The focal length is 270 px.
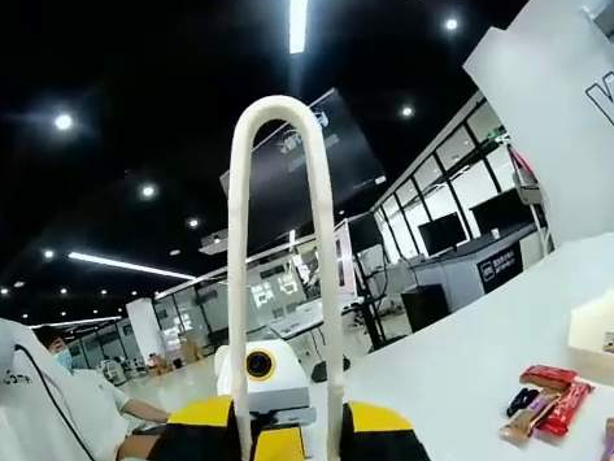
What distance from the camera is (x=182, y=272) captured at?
469.9 cm

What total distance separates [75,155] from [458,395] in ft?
9.66

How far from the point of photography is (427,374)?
388mm

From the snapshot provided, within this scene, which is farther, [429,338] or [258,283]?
[258,283]

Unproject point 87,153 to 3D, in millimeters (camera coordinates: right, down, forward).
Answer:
(-1992, -832, 1882)

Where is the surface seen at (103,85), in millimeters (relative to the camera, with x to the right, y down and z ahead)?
(-1450, -1187, 1409)

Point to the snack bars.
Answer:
[549, 405]

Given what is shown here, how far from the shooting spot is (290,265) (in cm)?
421.2

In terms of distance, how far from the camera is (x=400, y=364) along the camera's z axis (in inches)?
19.01

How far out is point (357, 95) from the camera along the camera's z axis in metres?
2.81

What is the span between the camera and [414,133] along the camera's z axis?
3922 mm

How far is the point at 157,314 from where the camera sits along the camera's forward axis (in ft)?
14.82

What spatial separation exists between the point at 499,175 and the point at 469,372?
360.4cm

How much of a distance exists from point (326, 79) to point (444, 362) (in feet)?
8.79

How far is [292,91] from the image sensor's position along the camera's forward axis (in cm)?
243.4

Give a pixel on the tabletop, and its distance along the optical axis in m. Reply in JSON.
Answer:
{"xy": [465, 366], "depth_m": 0.353}

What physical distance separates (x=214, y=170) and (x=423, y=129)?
3134 mm

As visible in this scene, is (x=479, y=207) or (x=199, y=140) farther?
(x=479, y=207)

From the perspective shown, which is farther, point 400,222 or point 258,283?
point 400,222
